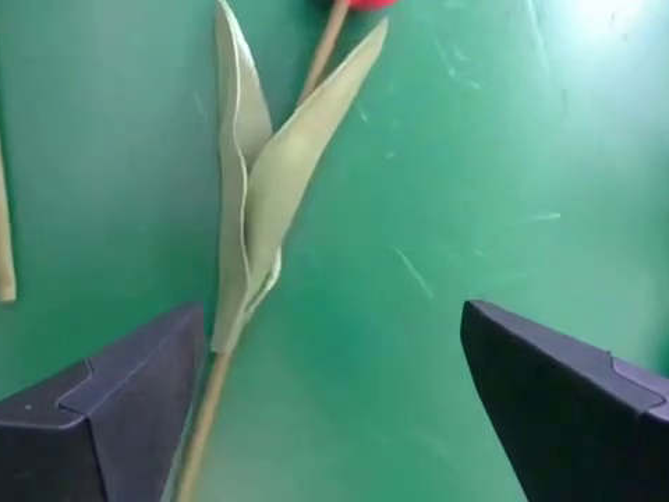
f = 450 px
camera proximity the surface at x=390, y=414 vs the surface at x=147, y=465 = the surface at x=147, y=465
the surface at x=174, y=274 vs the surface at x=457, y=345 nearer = the surface at x=174, y=274
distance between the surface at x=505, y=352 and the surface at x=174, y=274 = 9.1 centimeters
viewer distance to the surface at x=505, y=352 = 9.2 centimeters
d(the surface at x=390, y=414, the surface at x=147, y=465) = 9.8 centimeters
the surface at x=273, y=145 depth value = 13.0 centimeters
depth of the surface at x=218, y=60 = 13.7 centimeters
